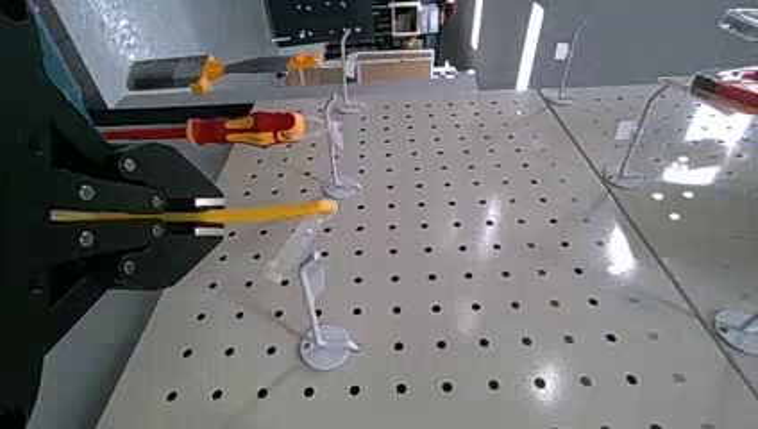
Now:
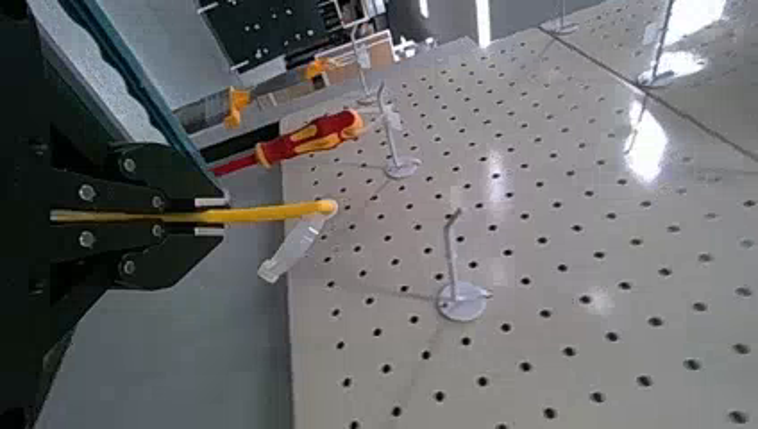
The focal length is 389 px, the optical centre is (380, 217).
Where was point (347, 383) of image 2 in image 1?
[172, 397]
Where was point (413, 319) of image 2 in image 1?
[271, 350]
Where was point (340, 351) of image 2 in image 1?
[184, 360]
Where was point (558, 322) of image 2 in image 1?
[410, 403]
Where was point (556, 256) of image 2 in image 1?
[442, 330]
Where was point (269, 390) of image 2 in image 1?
[105, 377]
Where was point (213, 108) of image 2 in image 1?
[184, 70]
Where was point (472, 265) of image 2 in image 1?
[356, 312]
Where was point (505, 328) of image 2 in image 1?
[353, 390]
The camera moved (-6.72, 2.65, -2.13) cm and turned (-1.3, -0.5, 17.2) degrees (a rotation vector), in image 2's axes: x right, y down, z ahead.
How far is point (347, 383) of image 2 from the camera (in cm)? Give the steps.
Same point in image 1: (172, 397)
Lens distortion: small
Corrected for the turn = (172, 397) rotated by (1.3, 0.5, -17.2) degrees = (239, 438)
Parallax in x = 239 − 347 = -108 px
Pixels from centre = 239 − 380 = -141 px
Depth = (focal length × move right − pixels from centre × move ahead) ÷ parallax = (389 × (-6.72) − (-141) × (-2.13)) ÷ (-108) = (-2614.08 − 300.33) ÷ (-108) = -2914.41 ÷ (-108) = 27.0 cm
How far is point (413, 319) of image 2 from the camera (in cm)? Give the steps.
Same point in image 1: (271, 350)
Lens distortion: small
Corrected for the turn = (271, 350) rotated by (1.3, 0.5, -17.2) degrees = (318, 366)
Parallax in x = 318 − 413 = -95 px
Pixels from centre = 318 − 380 = -62 px
Depth = (focal length × move right − pixels from centre × move ahead) ÷ parallax = (389 × (-6.72) − (-62) × (-2.13)) ÷ (-95) = (-2614.08 − 132.06) ÷ (-95) = -2746.14 ÷ (-95) = 28.9 cm
